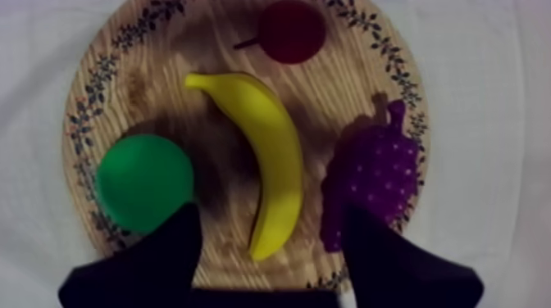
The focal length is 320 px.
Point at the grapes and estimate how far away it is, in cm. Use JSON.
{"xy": [379, 176], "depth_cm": 22.0}
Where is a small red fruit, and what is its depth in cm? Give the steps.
Position in the image: (288, 30)
Opposite edges: (258, 21), (324, 43)
Apparent size = sqrt((324 - 258)**2 + (43 - 21)**2) = 70 px
True size ~ 4.7 cm
Depth = focal length * true size / apparent size = 320 * 4.7 / 70 = 21.5 cm
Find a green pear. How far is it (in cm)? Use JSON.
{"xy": [143, 180], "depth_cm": 17.4}
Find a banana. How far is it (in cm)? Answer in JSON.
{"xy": [263, 156], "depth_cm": 21.1}
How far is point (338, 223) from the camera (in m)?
0.24
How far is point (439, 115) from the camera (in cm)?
28.7
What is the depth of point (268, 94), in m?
0.21
